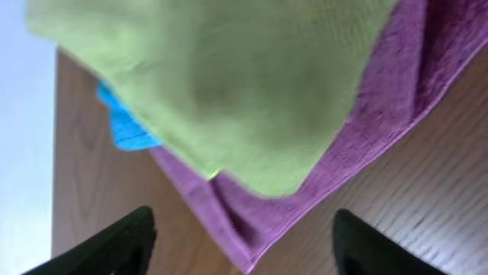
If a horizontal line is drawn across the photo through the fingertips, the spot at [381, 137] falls above it.
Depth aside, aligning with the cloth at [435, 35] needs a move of 3.2 in right and 2.6 in up.
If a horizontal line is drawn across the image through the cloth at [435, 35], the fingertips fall below it.
